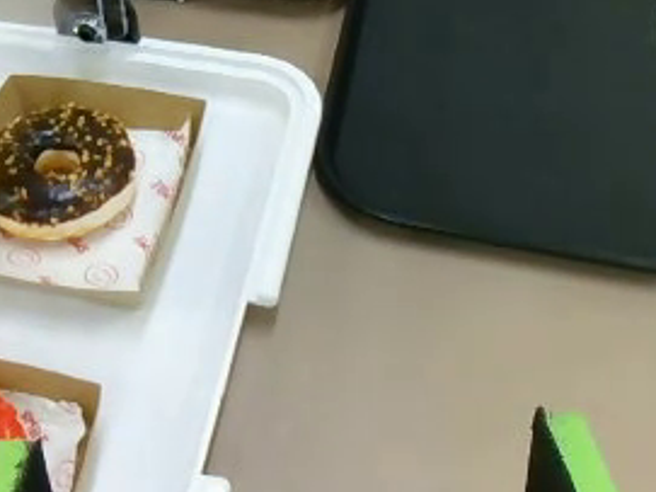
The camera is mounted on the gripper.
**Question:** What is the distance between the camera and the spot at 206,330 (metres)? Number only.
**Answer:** 0.462

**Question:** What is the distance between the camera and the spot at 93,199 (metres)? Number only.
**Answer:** 0.469

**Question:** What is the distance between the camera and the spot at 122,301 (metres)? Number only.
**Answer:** 0.452

